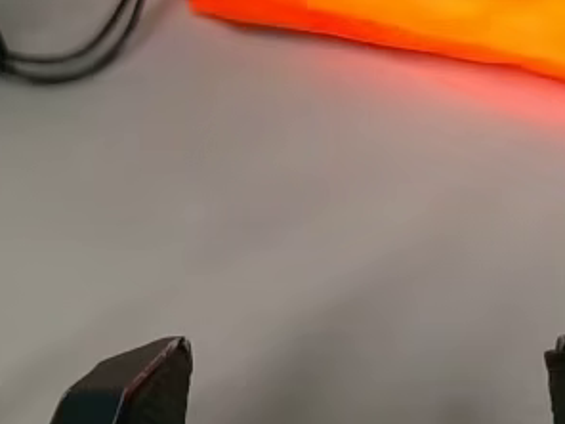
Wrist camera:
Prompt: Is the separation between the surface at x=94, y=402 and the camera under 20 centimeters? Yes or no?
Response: yes

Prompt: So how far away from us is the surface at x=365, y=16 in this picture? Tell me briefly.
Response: I'd estimate 23.2 centimeters.

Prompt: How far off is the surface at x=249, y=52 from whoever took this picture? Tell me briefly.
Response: The surface at x=249, y=52 sits about 25.3 centimeters away.

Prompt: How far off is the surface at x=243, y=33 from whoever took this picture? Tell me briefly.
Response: Maybe 25.9 centimeters.

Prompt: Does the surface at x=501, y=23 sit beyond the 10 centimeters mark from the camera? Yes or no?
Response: yes

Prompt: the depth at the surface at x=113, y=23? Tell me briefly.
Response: It's 25.6 centimeters away.

